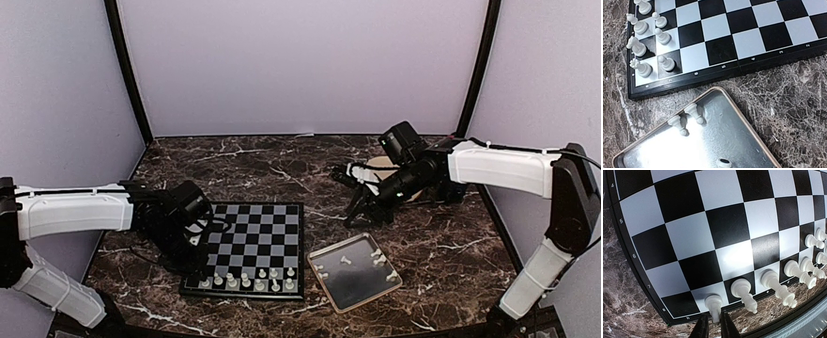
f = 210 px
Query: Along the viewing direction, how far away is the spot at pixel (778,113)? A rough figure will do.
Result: 0.22m
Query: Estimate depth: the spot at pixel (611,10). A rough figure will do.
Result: 0.32m
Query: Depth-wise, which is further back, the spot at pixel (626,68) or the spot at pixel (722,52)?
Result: the spot at pixel (626,68)
